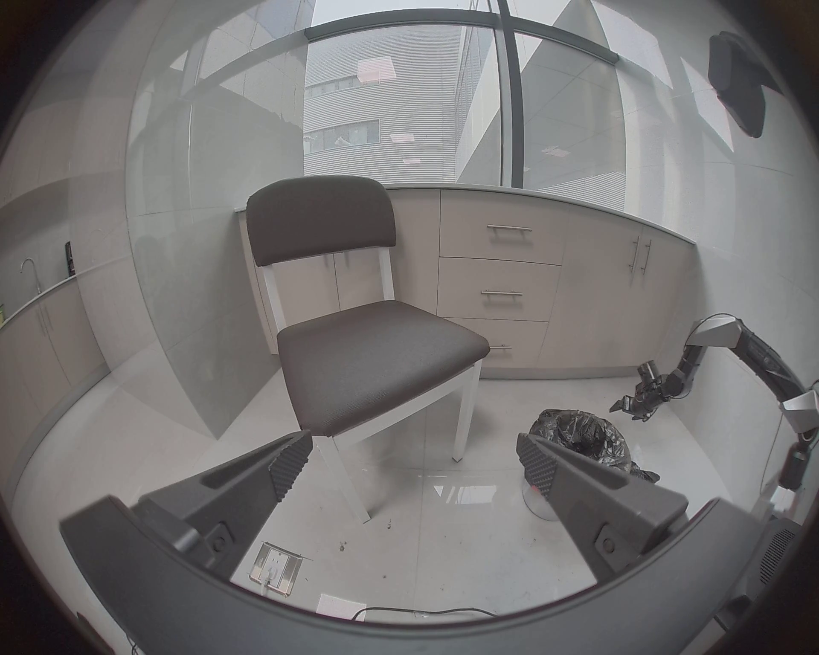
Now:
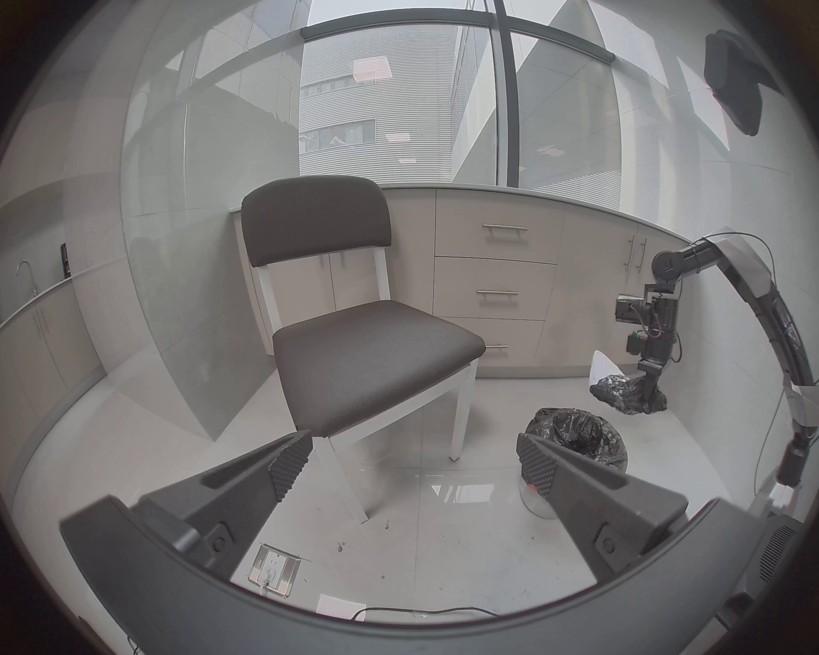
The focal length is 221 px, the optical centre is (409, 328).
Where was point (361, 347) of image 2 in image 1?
[366, 347]
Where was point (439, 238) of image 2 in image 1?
[443, 239]
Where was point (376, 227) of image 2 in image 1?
[381, 227]
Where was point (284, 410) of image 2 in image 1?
[288, 409]
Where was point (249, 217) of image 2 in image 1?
[254, 217]
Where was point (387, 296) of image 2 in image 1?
[391, 296]
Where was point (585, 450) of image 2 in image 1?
[589, 452]
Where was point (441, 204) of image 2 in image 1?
[446, 205]
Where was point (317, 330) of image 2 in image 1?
[321, 330]
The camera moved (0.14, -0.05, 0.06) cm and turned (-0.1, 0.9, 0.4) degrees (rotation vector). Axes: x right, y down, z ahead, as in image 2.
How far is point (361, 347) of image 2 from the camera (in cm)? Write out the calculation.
In image 1: (366, 347)
Lens distortion: small
Corrected for the turn = (366, 347) rotated by (0.1, -0.9, -0.4) degrees = (363, 347)
Parallax in x = 363 − 361 = 2 px, too small to triangulate
Depth by eye ≈ 40.8 cm
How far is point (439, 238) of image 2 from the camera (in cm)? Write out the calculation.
In image 1: (443, 239)
Lens distortion: small
Corrected for the turn = (443, 239) rotated by (0.1, -0.9, -0.4) degrees = (439, 239)
Parallax in y = 239 − 238 = 1 px, too small to triangulate
Depth by eye ≈ 69.4 cm
